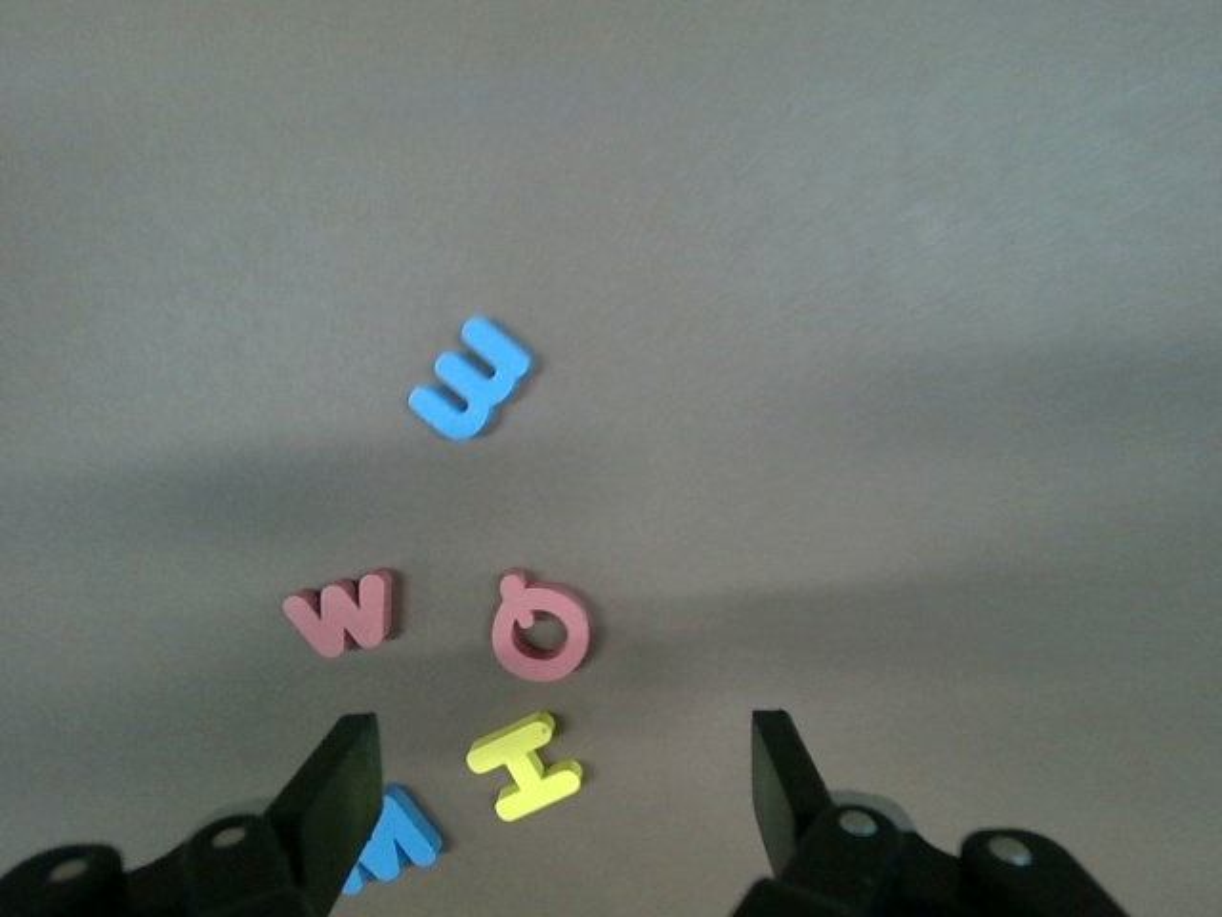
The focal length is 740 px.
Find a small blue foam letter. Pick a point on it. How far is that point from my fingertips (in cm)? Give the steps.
Where the fingertips would meet: pixel (566, 730), depth ≈ 16.4 cm
Small blue foam letter: pixel (482, 390), depth ≈ 23.2 cm
Forward = object depth - fingertip depth = 23.2 - 16.4 = 6.8 cm
Right of the fingertips ≈ -3.1 cm
Down from the fingertips ≈ -8.2 cm
Straight-line distance = √(forward² + right² + down²) = √(6.8² + (-3.1)² + (-8.2)²) = 11.1 cm
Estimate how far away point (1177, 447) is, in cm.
23.5
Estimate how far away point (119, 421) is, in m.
0.246
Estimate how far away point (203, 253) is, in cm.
23.6
